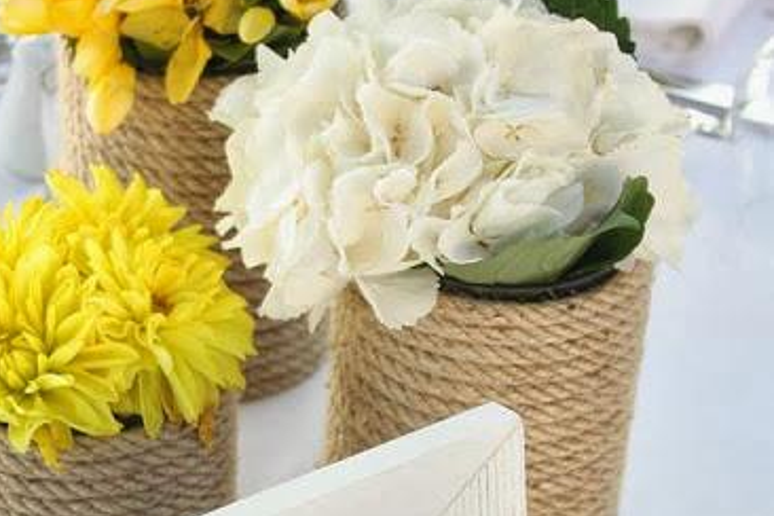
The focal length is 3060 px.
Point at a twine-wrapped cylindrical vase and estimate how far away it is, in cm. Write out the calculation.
Position in the image: (523, 377)
Edge pixels: (341, 301), (620, 470)
Apparent size = sqrt((620 - 341)**2 + (470 - 301)**2) = 326 px
Actual size ~ 11.5 cm
Depth = focal length * actual size / apparent size = 3060 * 11.5 / 326 = 107.9 cm
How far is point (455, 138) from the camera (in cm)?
102.6
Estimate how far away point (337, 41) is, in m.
1.034
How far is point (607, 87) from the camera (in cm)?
104.3
